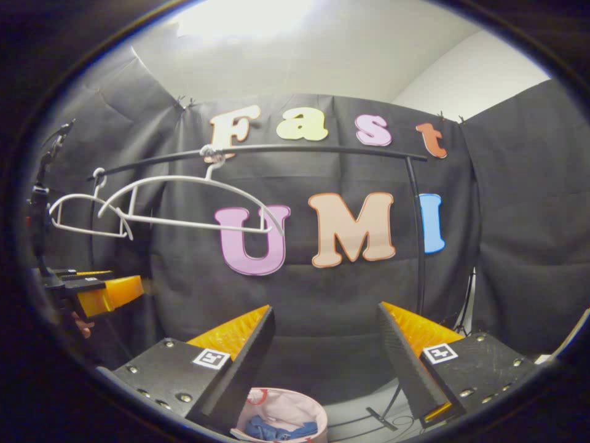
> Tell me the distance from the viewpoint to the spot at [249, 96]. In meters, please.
0.898 meters
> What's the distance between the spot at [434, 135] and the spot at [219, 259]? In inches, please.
54.7 inches
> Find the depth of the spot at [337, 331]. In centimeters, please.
66.1 centimeters
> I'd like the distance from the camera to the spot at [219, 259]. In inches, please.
29.0 inches
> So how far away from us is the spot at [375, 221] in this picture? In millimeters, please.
750 millimeters
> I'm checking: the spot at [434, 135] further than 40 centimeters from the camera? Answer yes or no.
yes
